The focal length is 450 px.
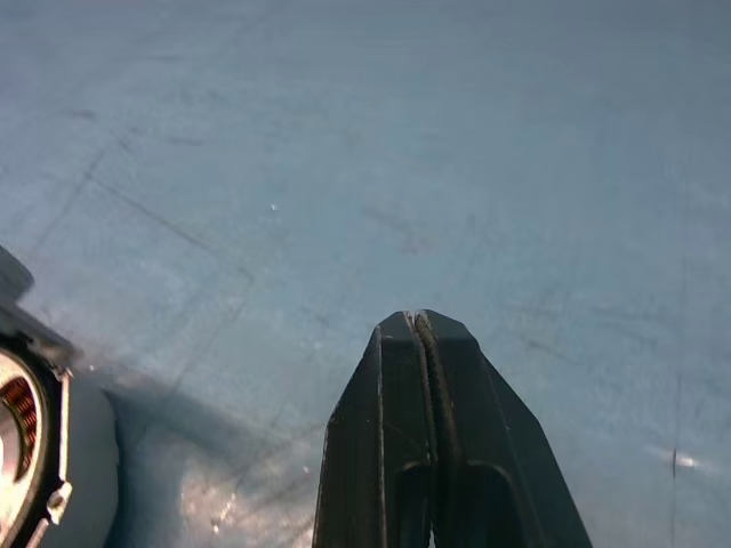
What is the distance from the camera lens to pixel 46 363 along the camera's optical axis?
134 mm

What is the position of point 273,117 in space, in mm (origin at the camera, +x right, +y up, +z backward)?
(-51, 91, -260)

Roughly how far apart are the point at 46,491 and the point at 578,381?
0.526 ft

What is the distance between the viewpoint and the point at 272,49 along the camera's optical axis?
0.314 meters

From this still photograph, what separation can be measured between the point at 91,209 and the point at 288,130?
0.109 m

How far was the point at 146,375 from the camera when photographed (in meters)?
0.162

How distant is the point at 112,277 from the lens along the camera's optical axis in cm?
19.0

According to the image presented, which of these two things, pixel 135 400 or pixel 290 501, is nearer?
pixel 290 501

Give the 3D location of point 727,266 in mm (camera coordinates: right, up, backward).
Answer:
(149, 3, -180)

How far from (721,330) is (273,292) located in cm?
16.9

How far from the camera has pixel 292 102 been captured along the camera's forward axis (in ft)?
0.884

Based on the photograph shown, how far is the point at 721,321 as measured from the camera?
0.165 metres

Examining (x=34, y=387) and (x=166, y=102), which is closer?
(x=34, y=387)

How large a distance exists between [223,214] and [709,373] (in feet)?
0.669

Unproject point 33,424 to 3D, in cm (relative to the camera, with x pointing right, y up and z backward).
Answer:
(-8.8, -4.1, -11.9)

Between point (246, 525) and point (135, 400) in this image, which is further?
point (135, 400)

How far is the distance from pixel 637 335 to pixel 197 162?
218 mm

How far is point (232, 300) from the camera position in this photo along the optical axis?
0.592 ft

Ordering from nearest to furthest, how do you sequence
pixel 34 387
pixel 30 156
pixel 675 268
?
pixel 34 387
pixel 675 268
pixel 30 156

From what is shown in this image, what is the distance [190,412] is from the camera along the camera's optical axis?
0.152 metres

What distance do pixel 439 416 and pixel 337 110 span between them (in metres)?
0.228

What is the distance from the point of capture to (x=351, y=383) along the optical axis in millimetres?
75

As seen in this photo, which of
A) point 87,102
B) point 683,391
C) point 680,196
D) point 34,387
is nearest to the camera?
point 34,387
